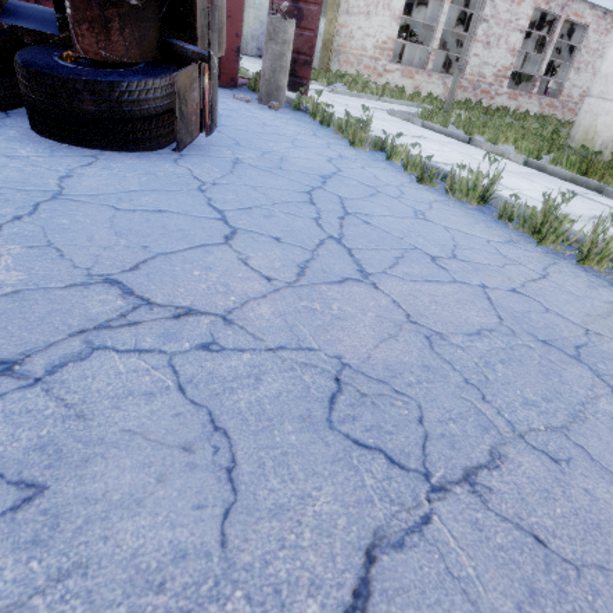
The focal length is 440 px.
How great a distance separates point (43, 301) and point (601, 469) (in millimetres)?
2184

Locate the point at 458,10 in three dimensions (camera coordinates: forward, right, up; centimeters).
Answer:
(1921, 685, 1333)

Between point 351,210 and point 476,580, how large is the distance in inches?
113

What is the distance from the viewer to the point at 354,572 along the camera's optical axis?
1100mm

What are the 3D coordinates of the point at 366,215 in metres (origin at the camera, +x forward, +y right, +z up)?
(3.52, 0.49, 0.74)

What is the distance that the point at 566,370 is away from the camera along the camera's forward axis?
6.71 feet

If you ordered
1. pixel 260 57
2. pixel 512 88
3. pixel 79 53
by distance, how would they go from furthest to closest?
pixel 260 57, pixel 512 88, pixel 79 53

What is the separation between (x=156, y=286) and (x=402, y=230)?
199 centimetres

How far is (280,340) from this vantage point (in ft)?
6.13

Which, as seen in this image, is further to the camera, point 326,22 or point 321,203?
point 326,22

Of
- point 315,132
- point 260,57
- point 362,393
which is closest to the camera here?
point 362,393

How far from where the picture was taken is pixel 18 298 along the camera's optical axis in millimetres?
1810

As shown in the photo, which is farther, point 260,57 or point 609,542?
point 260,57

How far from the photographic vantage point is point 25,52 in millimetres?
3706

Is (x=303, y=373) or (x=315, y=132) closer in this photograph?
(x=303, y=373)

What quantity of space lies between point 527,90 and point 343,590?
2398 centimetres

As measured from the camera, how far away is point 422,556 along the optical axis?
116cm

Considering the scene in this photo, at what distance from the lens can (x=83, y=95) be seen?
11.3 ft

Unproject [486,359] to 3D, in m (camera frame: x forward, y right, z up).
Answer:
(2.01, 0.83, -0.24)

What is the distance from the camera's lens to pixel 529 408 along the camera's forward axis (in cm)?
176

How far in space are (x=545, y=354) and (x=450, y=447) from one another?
97 centimetres

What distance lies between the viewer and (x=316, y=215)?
3307 mm

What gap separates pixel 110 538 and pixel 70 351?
746 mm
